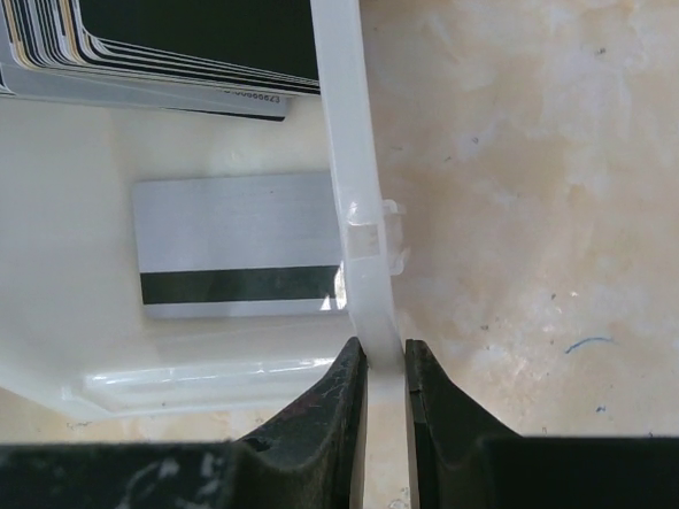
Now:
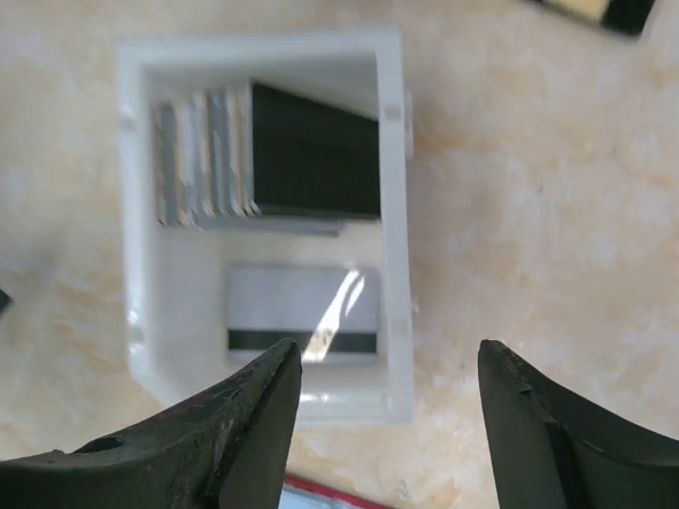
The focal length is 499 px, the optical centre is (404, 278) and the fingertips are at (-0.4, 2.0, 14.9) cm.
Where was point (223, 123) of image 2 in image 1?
out of view
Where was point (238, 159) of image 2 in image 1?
out of view
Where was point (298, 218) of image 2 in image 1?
[188, 79]
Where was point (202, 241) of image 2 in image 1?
[81, 138]
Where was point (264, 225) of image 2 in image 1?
[149, 97]
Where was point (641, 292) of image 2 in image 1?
out of view
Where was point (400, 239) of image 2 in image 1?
[355, 117]
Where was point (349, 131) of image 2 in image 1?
out of view
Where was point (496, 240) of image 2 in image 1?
[533, 137]
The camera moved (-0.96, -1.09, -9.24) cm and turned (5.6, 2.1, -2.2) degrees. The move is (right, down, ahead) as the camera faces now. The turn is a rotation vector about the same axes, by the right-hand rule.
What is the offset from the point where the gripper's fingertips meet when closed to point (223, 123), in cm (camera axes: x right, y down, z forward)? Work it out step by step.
Same point in image 1: out of view, so can't triangulate
Depth by eye: about 21.2 cm
Right of the camera = (x - centre x) * depth / focal length = (223 - 404) * 21.2 / 499 = -7.7 cm
Down from the camera = (y - centre y) * depth / focal length = (123 - 278) * 21.2 / 499 = -6.6 cm
Offset = (right, down, depth) - fingertips = (-7.7, -6.6, 21.2) - (-0.4, 2.0, 14.9) = (-7.3, -8.6, 6.3) cm
Is that point where the fingertips would close? no
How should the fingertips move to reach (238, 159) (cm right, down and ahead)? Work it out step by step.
Same point in image 1: out of view, so can't triangulate
Depth by eye: about 21.2 cm
Right of the camera = (x - centre x) * depth / focal length = (238 - 404) * 21.2 / 499 = -7.1 cm
Down from the camera = (y - centre y) * depth / focal length = (159 - 278) * 21.2 / 499 = -5.1 cm
Offset = (right, down, depth) - fingertips = (-7.1, -5.1, 21.2) - (-0.4, 2.0, 14.9) = (-6.7, -7.1, 6.3) cm
Is that point where the fingertips would close? no
